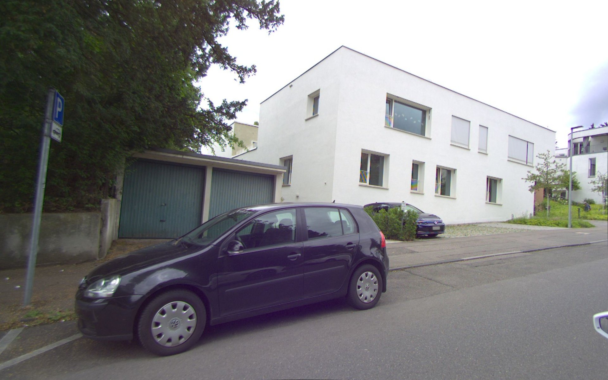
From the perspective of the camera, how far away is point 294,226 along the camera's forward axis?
4.13m

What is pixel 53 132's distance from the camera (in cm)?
467

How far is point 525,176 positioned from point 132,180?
23.7 meters

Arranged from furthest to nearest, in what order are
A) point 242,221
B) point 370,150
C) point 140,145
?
point 370,150, point 140,145, point 242,221

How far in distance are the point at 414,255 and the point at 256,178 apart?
19.8 feet

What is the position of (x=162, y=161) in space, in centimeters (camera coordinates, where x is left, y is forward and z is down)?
(454, 988, -95)

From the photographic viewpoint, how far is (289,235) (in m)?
4.10

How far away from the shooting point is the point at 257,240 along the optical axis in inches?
201

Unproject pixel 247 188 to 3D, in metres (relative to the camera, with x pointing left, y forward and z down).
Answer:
(2.13, 11.31, -0.12)

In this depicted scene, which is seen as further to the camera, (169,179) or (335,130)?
(335,130)

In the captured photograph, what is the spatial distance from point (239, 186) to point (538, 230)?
14006 mm

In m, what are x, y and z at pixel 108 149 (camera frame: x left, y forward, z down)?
(4.43, 6.99, -0.92)

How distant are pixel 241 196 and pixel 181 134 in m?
4.07

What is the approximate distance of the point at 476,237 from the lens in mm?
12240

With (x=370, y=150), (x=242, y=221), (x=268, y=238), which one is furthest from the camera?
(x=370, y=150)

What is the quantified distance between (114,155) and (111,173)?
516 mm

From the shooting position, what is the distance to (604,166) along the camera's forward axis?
41857 millimetres

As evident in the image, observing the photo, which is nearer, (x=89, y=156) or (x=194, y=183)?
(x=89, y=156)

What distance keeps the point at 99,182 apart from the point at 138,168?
2600 mm

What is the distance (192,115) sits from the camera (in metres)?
8.01

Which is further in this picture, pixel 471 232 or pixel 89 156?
pixel 471 232

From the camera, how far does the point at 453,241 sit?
11246 millimetres

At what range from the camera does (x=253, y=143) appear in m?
28.0
